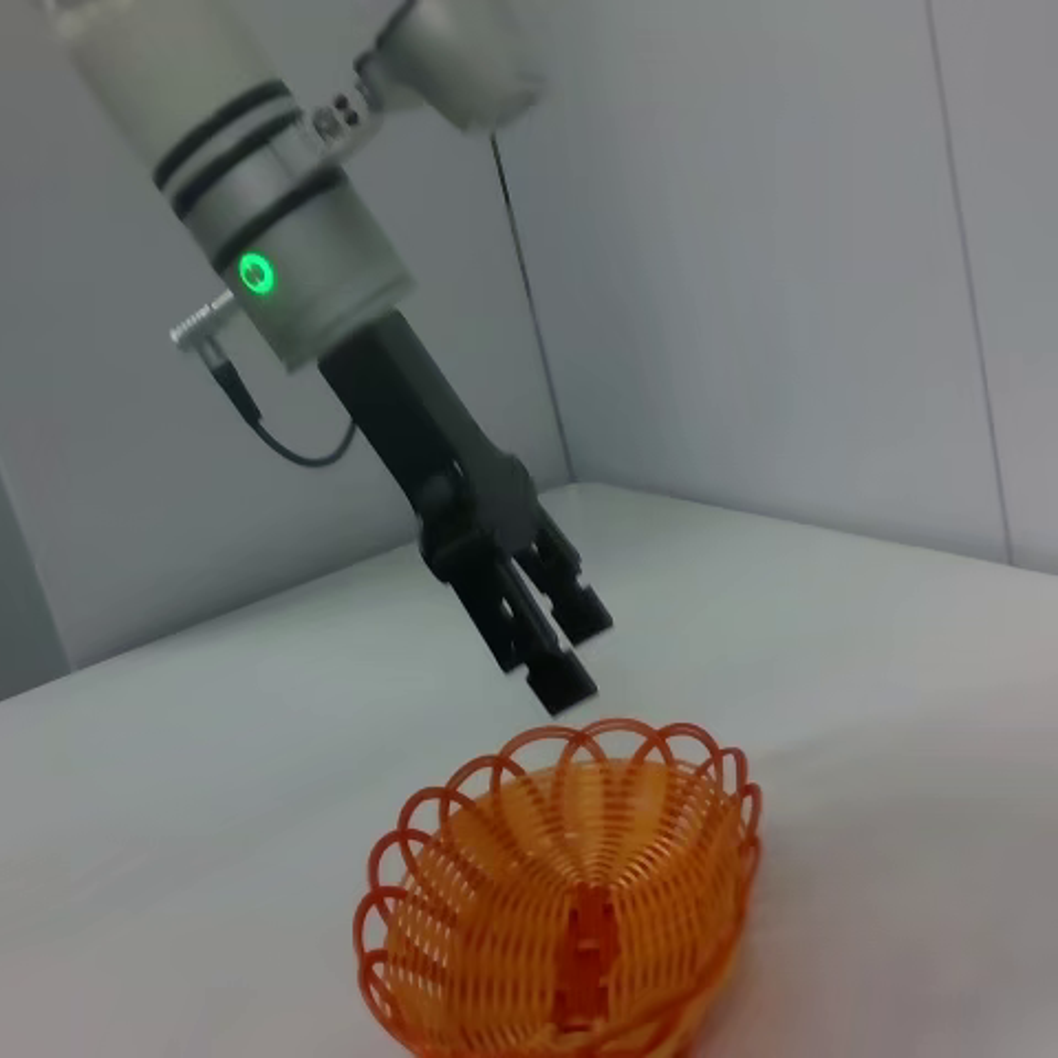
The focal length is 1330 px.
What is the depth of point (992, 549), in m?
0.654
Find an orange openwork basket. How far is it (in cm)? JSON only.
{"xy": [560, 909], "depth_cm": 45.2}
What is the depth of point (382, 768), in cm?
61.5
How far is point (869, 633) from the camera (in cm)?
61.2
